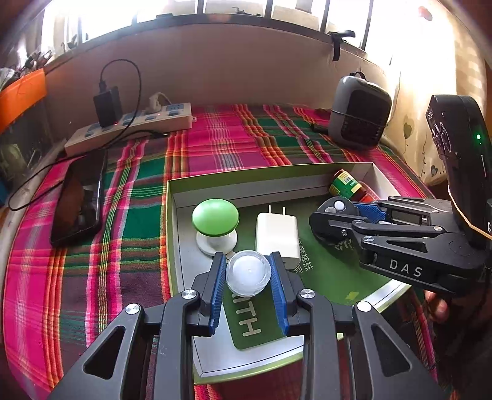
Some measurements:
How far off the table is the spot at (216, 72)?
7.7 centimetres
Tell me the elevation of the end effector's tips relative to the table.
1.6 centimetres
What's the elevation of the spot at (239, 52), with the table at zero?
12.3 centimetres
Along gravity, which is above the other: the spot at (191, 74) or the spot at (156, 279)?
the spot at (191, 74)
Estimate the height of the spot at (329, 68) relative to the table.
12.7 centimetres
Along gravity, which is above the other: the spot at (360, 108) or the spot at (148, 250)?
the spot at (360, 108)
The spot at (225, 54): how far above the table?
11.8 centimetres
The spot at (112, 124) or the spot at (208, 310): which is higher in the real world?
the spot at (208, 310)
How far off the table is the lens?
13.7 centimetres
